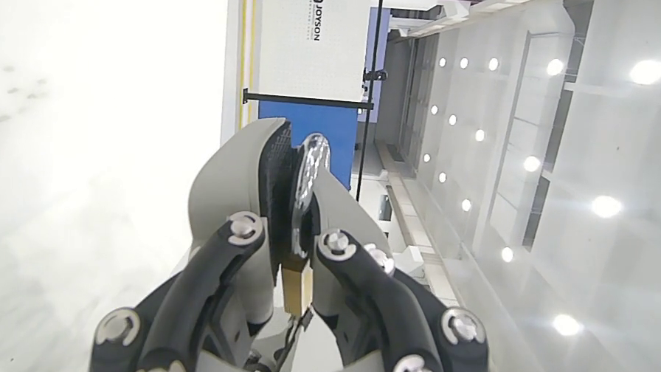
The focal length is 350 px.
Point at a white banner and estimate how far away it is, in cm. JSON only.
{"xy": [313, 3], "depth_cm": 322.1}
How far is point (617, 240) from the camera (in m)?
3.38
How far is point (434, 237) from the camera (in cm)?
651.6
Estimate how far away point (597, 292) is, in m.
3.54
